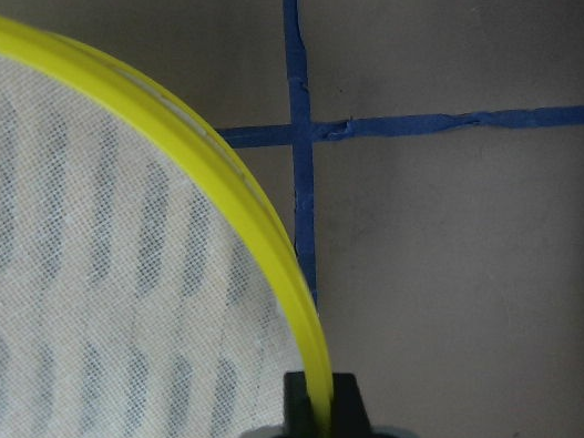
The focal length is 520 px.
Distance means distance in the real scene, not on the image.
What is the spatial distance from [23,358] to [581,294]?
0.927 feet

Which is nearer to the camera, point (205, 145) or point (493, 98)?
point (205, 145)

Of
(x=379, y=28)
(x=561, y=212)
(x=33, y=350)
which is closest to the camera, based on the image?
(x=33, y=350)

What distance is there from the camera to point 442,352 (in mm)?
289

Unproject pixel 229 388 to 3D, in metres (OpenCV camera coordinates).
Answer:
(-0.020, 0.054, 0.164)

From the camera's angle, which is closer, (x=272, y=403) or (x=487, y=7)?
(x=272, y=403)

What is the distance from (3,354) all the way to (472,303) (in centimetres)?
22.8

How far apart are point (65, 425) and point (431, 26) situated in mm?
230

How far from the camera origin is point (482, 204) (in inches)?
10.81

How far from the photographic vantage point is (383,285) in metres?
0.275

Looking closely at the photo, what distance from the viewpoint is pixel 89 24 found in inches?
8.97

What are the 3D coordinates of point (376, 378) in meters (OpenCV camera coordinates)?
(0.047, 0.088, 0.286)

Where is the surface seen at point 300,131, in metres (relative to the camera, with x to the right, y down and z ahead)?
(0.004, -0.043, 0.252)

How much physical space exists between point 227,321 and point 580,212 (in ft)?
0.722

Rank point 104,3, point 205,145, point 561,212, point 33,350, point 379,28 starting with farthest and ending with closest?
1. point 561,212
2. point 379,28
3. point 104,3
4. point 33,350
5. point 205,145

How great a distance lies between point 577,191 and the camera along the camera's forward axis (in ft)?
0.923

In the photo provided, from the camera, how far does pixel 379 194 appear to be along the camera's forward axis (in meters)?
0.265

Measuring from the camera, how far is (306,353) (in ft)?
0.440

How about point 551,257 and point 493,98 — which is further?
point 551,257

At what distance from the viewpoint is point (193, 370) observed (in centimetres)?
16.2

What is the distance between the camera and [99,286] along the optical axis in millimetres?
156

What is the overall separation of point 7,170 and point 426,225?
0.198 metres
